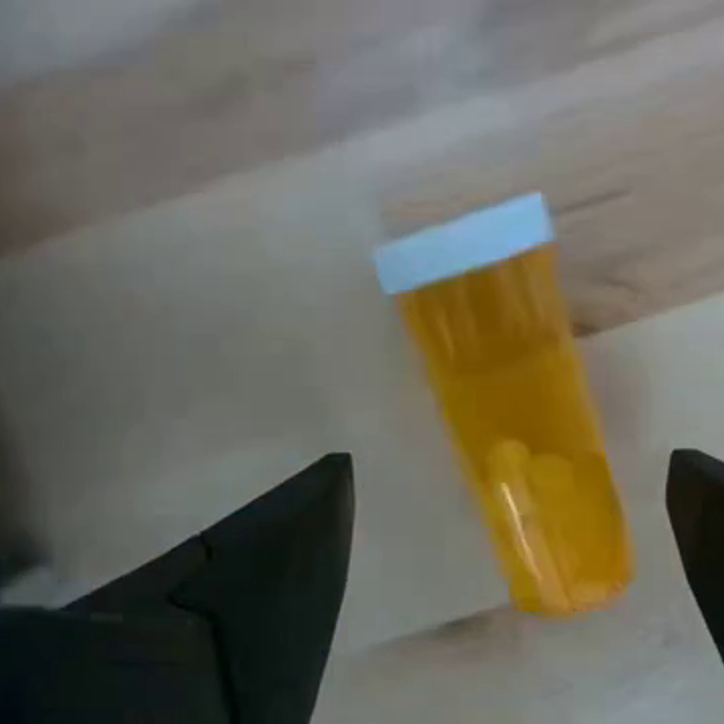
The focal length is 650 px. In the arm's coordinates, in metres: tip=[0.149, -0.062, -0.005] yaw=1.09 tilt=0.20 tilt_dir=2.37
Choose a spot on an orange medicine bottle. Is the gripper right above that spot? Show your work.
Orange medicine bottle: pixel (517, 403)
Going straight down, the gripper lands at: (511, 481)
Gap right in the image ≈ 0.001 m
Gap up in the image ≈ 0.013 m
Image right, in the arm's axes = (cos(yaw), sin(yaw)) = (cos(1.09), sin(1.09)) = (0.462, 0.887)
Image up, in the arm's axes = (-sin(yaw), cos(yaw)) = (-0.887, 0.462)
Move = gap right × image right + gap up × image up = 0.001 × (0.462, 0.887) + 0.013 × (-0.887, 0.462) = (-0.011, 0.007) m
New position = tip + move = (0.149, -0.062) + (-0.011, 0.007) = (0.138, -0.055) m
Distance to move = √((-0.011)² + 0.007²) = 0.013 m
Lined up (within 0.02 m)? 0.013 < 0.02, so yes
